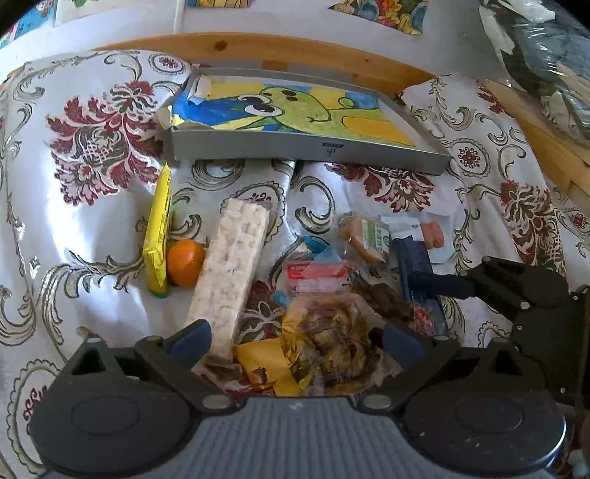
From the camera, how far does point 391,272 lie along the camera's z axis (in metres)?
0.252

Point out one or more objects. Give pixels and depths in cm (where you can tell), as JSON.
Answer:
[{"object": "crinkled yellow-and-clear bag", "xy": [325, 343]}, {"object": "rice cracker bar", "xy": [232, 265], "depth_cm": 19.1}, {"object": "orange", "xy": [184, 262], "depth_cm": 19.3}, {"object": "grey tray", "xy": [306, 149], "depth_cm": 27.4}, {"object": "yellow packet", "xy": [159, 236], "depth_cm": 17.2}, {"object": "wooden rail", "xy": [295, 52], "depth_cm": 40.4}]

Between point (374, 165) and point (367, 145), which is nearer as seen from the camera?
point (367, 145)

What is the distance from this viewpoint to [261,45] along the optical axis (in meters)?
0.382

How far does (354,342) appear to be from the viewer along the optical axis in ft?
0.565

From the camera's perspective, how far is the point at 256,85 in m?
0.403

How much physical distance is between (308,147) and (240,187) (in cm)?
8.4

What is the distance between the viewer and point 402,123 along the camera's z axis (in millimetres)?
409

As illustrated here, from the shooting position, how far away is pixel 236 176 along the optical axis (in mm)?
293

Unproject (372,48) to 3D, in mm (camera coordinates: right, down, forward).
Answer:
(169, -469, 468)

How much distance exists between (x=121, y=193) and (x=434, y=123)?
43.7 cm

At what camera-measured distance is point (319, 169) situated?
29.0cm

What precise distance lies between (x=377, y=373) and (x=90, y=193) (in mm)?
288

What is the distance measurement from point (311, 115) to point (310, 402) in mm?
400

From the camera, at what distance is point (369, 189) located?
29.7cm

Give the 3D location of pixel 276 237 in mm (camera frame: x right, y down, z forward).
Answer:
(-18, -15, 232)

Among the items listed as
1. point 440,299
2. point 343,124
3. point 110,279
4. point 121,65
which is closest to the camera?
point 110,279

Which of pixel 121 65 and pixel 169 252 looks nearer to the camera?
pixel 169 252
